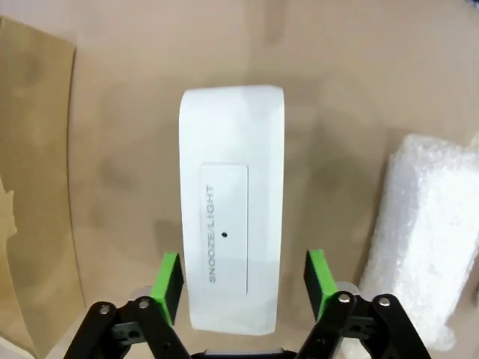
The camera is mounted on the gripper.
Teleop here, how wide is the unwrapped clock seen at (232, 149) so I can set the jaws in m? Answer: Around 0.045 m.
